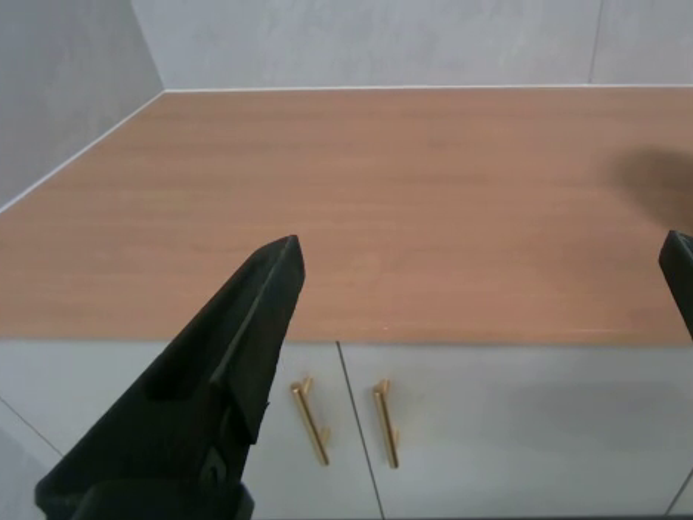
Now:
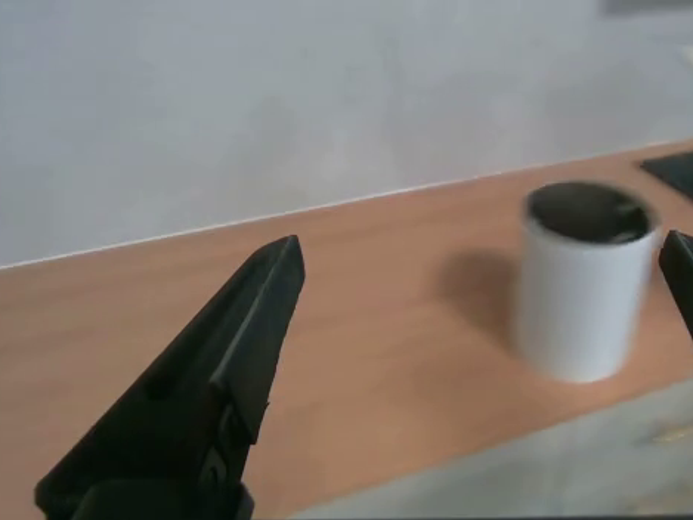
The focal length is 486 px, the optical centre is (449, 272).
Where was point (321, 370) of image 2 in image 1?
[463, 220]
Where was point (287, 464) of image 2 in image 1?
[406, 292]
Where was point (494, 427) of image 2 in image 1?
[660, 320]
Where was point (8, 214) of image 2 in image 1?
[214, 42]
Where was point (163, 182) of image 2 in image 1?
[348, 31]
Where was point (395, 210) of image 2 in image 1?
[576, 104]
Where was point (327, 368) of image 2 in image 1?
[470, 220]
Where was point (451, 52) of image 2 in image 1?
out of view
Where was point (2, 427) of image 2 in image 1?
[165, 202]
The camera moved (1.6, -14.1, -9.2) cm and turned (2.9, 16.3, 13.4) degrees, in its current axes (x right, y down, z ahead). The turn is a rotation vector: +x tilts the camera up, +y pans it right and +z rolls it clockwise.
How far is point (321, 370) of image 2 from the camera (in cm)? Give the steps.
Same point in image 1: (463, 220)
Lens distortion: small
Corrected for the turn = (463, 220) rotated by (-2.9, -16.3, -13.4) degrees = (313, 258)
Parallax in y = 258 − 370 = -112 px
Pixels from centre = 258 − 272 = -14 px
Depth = (focal length × move down − pixels from centre × move ahead) / parallax = (486 × (-14.1) − (-14) × (-9.2)) / (-112) = (-6852.6 − 128.8) / (-112) = -6981.4 / (-112) = 62.3 cm
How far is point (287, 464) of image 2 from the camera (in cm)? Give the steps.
Same point in image 1: (406, 292)
Lens distortion: small
Corrected for the turn = (406, 292) rotated by (-2.9, -16.3, -13.4) degrees = (269, 346)
Parallax in y = 346 − 464 = -118 px
Pixels from centre = 346 − 272 = 74 px
Depth = (focal length × move down − pixels from centre × move ahead) / parallax = (486 × (-14.1) − 74 × (-9.2)) / (-118) = (-6852.6 − (-680.8)) / (-118) = -6171.8 / (-118) = 52.3 cm
